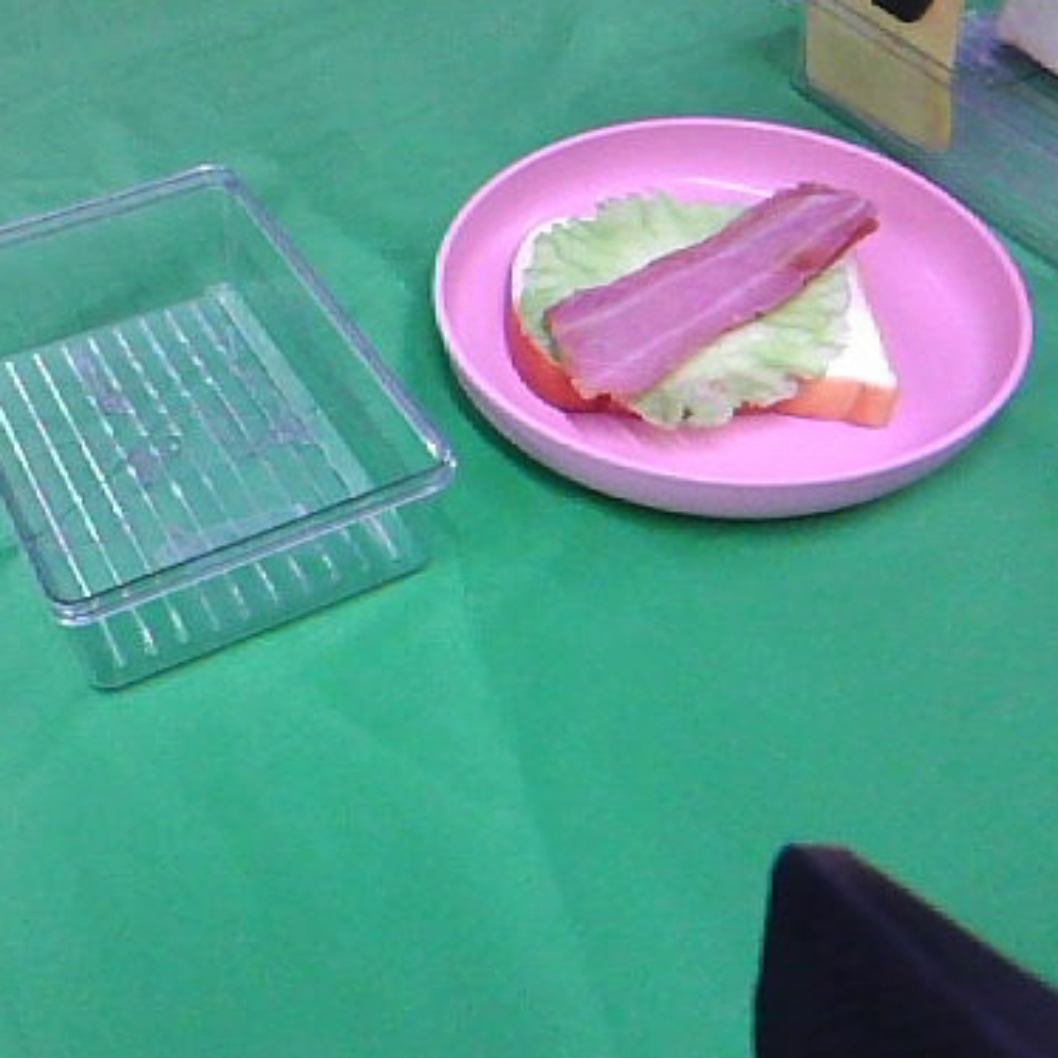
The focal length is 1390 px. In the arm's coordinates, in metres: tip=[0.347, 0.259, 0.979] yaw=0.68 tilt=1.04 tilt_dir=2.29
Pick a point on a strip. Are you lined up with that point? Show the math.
Strip: at (629, 329)
Going straight down, the gripper lands: below the picture
Error right in the picture ≈ 0.100 m
Error up in the picture ≈ 0.332 m
Picture right, in the arm's axes = (cos(yaw), sin(yaw)) = (cos(0.68), sin(0.68)) = (0.778, 0.629)
Picture up, in the arm's axes = (-sin(yaw), cos(yaw)) = (-0.629, 0.778)
Move = error right × picture right + error up × picture up = 0.100 × (0.778, 0.629) + 0.332 × (-0.629, 0.778) = (-0.131, 0.321) m
Goal = tip + move = (0.347, 0.259) + (-0.131, 0.321) = (0.216, 0.580) m
Length of the move = √((-0.131)² + 0.321²) = 0.347 m
Lined up (within 0.02 m)? 0.347 ≥ 0.02, so no
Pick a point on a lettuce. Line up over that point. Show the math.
Lettuce: at (753, 366)
Going straight down, the gripper lands: below the picture
Error right in the picture ≈ 0.142 m
Error up in the picture ≈ 0.319 m
Picture right, in the arm's axes = (cos(yaw), sin(yaw)) = (cos(0.68), sin(0.68)) = (0.778, 0.629)
Picture up, in the arm's axes = (-sin(yaw), cos(yaw)) = (-0.629, 0.778)
Move = error right × picture right + error up × picture up = 0.142 × (0.778, 0.629) + 0.319 × (-0.629, 0.778) = (-0.090, 0.338) m
Goal = tip + move = (0.347, 0.259) + (-0.090, 0.338) = (0.257, 0.597) m
Length of the move = √((-0.090)² + 0.338²) = 0.350 m
Already lined up (within 0.02 m)? 0.350 ≥ 0.02, so no
